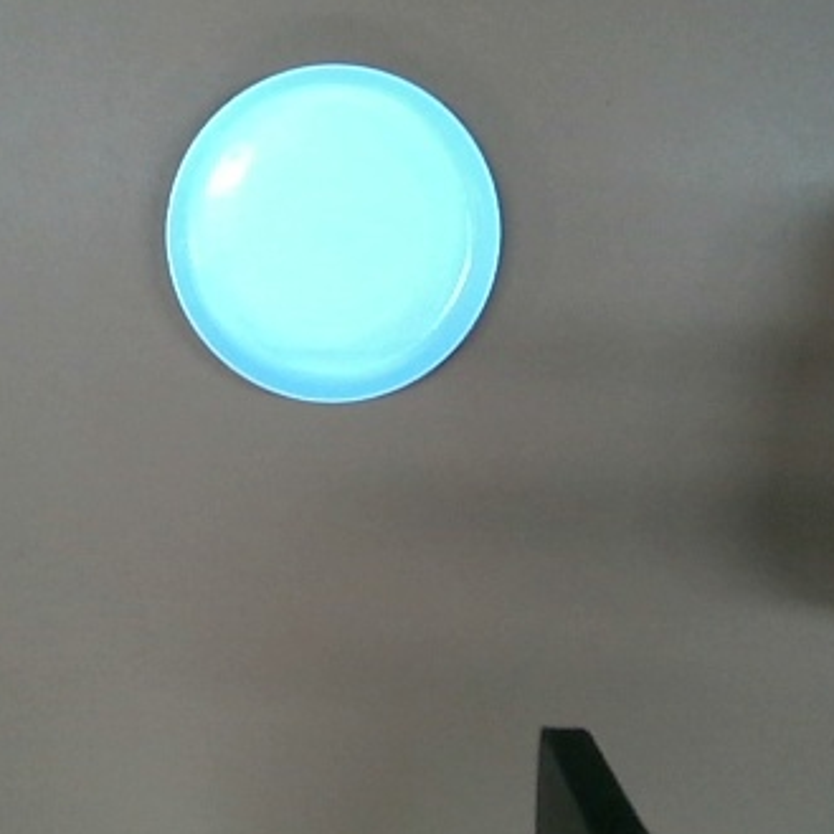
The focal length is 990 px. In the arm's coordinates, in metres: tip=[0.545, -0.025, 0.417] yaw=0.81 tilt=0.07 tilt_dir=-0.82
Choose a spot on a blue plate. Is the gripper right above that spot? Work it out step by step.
Blue plate: pixel (333, 211)
Where the gripper would land: (295, 407)
Gap right in the image ≈ 0.025 m
Gap up in the image ≈ 0.113 m
Image right, in the arm's axes = (cos(yaw), sin(yaw)) = (cos(0.81), sin(0.81)) = (0.689, 0.724)
Image up, in the arm's axes = (-sin(yaw), cos(yaw)) = (-0.724, 0.689)
Move = gap right × image right + gap up × image up = 0.025 × (0.689, 0.724) + 0.113 × (-0.724, 0.689) = (-0.065, 0.096) m
Target = tip + move = (0.545, -0.025) + (-0.065, 0.096) = (0.480, 0.071) m
Length of the move = √((-0.065)² + 0.096²) = 0.116 m
Lined up (within 0.02 m)? 0.116 ≥ 0.02, so no
